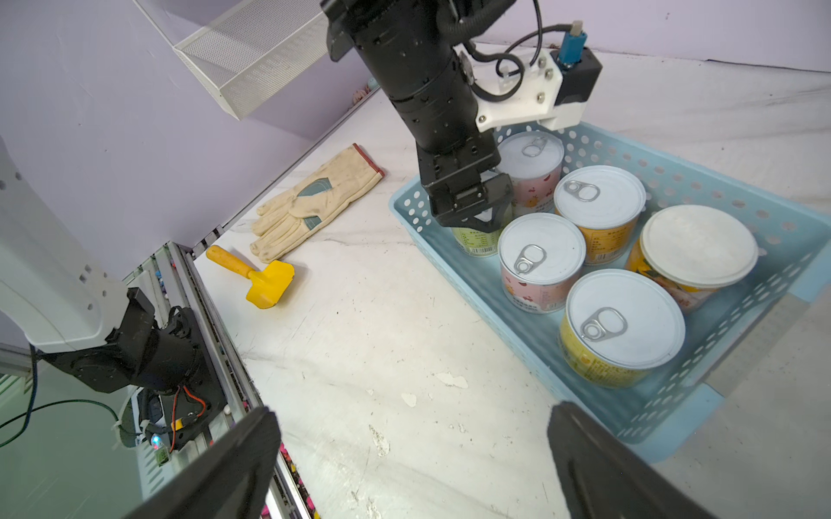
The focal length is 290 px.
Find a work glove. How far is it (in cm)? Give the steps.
Location: (310, 202)
Endpoints: (249, 247), (371, 159)
Apparent span = √((371 - 249)² + (247 - 159)²) = 150 px
Real span ≈ 25.2 cm
Distance = focal length · real span / apparent span = 290 · 25.2 / 150 = 48.7 cm
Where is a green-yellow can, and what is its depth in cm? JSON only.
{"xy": [476, 243], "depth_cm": 33.5}
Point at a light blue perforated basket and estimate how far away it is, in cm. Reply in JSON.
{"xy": [728, 332], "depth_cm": 20.9}
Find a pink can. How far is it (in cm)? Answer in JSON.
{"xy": [533, 153], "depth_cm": 33.5}
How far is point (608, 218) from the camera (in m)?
0.266
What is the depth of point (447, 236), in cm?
38.9
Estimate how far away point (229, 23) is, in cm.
49.6
